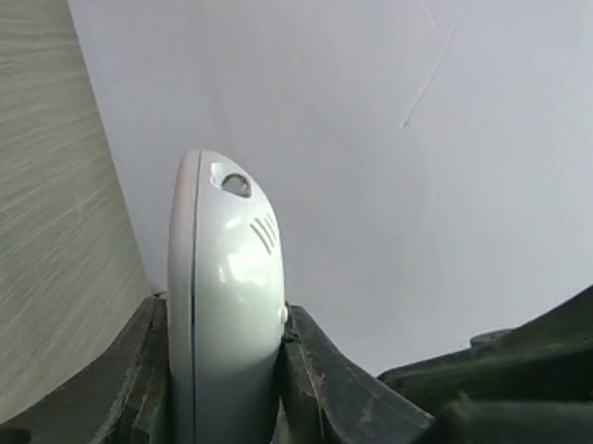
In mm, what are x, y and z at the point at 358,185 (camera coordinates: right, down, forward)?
(66, -40, 709)

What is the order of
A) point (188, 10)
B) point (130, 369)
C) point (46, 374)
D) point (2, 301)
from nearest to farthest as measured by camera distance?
point (130, 369)
point (2, 301)
point (46, 374)
point (188, 10)

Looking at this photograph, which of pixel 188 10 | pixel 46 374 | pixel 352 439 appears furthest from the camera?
pixel 188 10

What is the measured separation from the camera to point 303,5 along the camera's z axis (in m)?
0.66

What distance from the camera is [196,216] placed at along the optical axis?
0.10 meters

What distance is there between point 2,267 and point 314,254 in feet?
1.30

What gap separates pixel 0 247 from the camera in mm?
390

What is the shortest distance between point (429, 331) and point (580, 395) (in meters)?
0.55

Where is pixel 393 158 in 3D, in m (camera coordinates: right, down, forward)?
(0.102, -0.067, 0.703)

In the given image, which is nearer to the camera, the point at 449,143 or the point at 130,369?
the point at 130,369

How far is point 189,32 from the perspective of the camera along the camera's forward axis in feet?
2.15

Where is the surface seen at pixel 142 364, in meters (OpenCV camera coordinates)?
(-0.025, 0.023, 0.103)

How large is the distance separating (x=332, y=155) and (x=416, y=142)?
0.293 ft

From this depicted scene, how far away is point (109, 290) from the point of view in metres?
0.56

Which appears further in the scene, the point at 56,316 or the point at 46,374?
the point at 56,316

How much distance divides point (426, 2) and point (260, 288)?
0.62 m

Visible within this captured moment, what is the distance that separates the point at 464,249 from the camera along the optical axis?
0.73 meters

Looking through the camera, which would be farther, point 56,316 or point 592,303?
point 56,316

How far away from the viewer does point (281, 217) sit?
714mm

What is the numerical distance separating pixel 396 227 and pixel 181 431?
63.5 centimetres

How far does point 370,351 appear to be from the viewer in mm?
766

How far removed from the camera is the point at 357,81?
0.68m

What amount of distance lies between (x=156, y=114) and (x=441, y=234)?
33.6 centimetres
